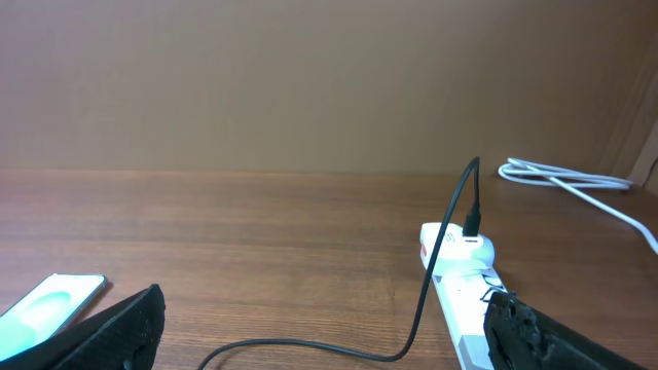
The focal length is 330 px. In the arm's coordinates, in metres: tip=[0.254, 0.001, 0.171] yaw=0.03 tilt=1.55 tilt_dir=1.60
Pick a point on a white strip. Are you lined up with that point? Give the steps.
White strip: at (460, 278)
Where the gripper would land if it went straight down: below the image
Error right in the image ≈ 0.135 m
Error up in the image ≈ 0.191 m
Image right, in the arm's axes = (cos(yaw), sin(yaw)) = (cos(0.03), sin(0.03)) = (1.000, 0.030)
Image up, in the arm's axes = (-sin(yaw), cos(yaw)) = (-0.030, 1.000)
Move = error right · image right + error up · image up = 0.135 · (1.000, 0.030) + 0.191 · (-0.030, 1.000) = (0.129, 0.195) m
Goal = tip + move = (0.254, 0.001) + (0.129, 0.195) = (0.383, 0.196) m
Length of the move = √(0.129² + 0.195²) = 0.234 m
Lined up (within 0.02 m)? 0.234 ≥ 0.02, so no
